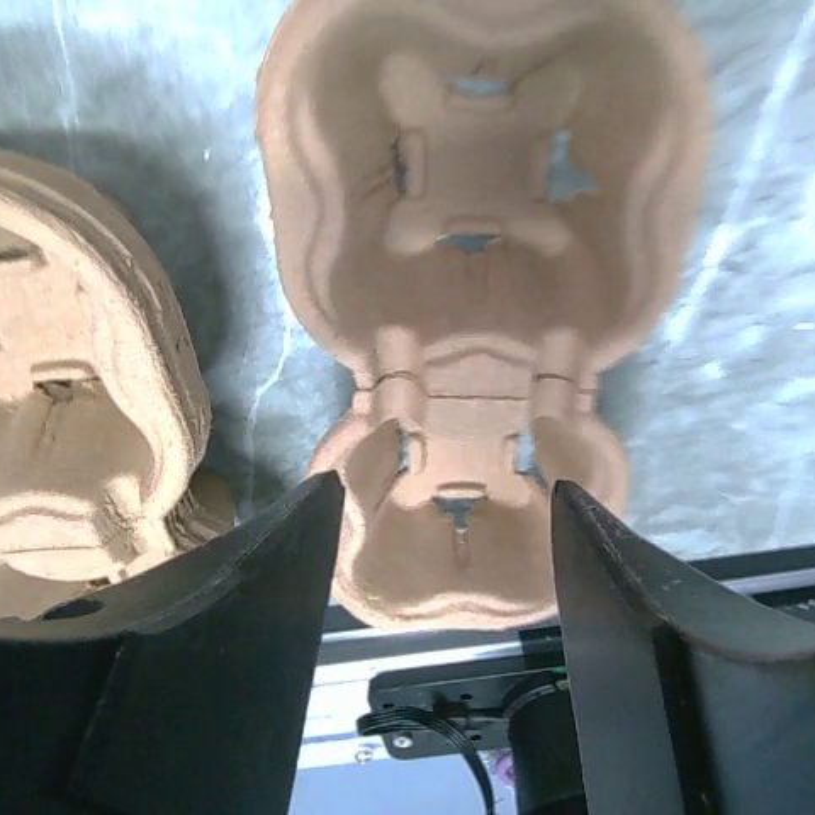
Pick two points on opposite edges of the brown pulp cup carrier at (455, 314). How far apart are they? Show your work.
Real span ≈ 9.8 cm
Endpoints: (296, 314), (659, 314)
Span in the image = 659 − 296 = 363 px
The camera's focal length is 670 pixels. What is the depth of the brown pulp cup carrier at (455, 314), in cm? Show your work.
Distance from the camera = focal length × real span / span in the image = 670 × 9.8 / 363 = 18.1 cm
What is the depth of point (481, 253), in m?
0.206
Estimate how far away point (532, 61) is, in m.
0.163
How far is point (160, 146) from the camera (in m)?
0.190
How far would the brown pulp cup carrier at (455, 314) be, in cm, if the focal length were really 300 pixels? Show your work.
Distance from the camera = focal length × real span / span in the image = 300 × 9.8 / 363 = 8.1 cm
